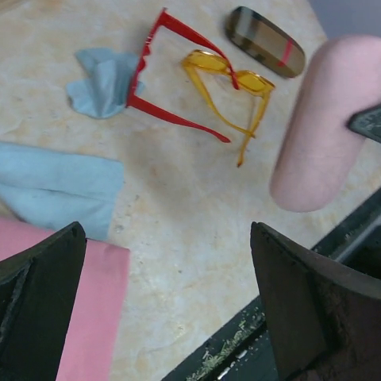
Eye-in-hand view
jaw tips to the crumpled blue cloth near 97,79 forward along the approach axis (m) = 0.247
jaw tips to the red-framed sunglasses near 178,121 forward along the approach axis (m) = 0.223
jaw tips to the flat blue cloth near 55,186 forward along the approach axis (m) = 0.128
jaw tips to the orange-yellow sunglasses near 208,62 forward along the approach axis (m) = 0.333
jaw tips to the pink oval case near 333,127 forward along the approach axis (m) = 0.112
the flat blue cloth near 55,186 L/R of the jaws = left
